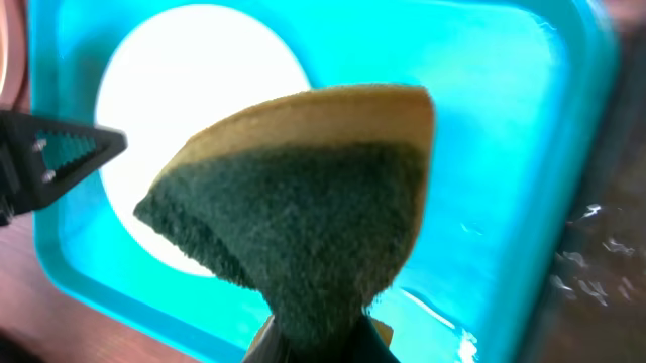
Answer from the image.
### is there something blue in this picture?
yes, there is

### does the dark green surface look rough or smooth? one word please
rough

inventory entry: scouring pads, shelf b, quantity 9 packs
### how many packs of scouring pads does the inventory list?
the inventory lists 9 packs of scouring pads.

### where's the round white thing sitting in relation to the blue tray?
the round white thing is in the blue tray.

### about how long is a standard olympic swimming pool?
an olympic swimming pool is 50 metres long.

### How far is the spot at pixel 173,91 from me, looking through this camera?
251 millimeters.

